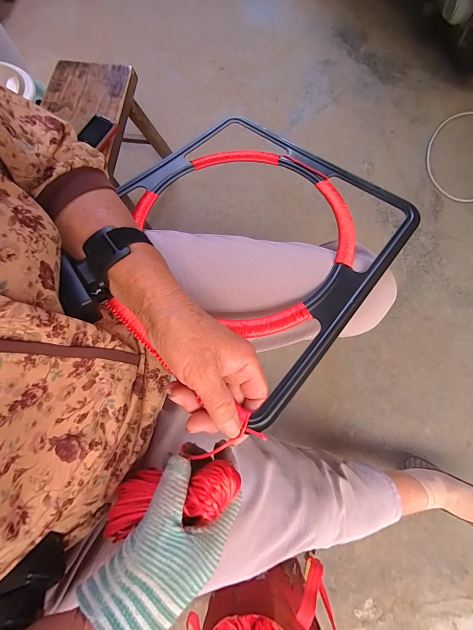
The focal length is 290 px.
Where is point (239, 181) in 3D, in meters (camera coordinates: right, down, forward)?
(0.012, -0.450, 0.871)

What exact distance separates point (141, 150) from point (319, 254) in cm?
91.5

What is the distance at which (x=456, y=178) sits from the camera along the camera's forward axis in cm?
86.3

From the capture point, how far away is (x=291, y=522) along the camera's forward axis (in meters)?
0.42

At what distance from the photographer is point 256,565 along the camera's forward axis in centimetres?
40.6

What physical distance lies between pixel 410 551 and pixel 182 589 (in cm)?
73.8

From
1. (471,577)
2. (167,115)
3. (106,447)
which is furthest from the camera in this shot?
(167,115)

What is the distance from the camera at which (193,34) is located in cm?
104.0

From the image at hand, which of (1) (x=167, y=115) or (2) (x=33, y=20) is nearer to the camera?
(1) (x=167, y=115)

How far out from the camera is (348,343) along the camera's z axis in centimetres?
80.1

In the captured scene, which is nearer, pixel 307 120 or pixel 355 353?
pixel 355 353

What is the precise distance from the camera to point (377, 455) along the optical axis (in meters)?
0.77

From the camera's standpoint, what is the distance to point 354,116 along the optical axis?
0.93 meters

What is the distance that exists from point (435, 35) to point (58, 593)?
172.7cm

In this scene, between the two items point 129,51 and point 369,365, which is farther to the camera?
point 129,51

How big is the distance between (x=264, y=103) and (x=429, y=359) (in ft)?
3.35

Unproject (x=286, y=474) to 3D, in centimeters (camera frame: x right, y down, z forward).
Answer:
(7.5, 21.4, 45.6)

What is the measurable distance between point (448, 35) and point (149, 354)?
1.49 m

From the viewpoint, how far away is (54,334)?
21.9 centimetres

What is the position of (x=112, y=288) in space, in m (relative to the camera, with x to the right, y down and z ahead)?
(-0.114, -0.031, 0.273)

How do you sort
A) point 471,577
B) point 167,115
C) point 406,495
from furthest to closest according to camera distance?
point 167,115, point 471,577, point 406,495

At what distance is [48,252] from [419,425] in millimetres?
889

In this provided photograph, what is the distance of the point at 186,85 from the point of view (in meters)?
0.99
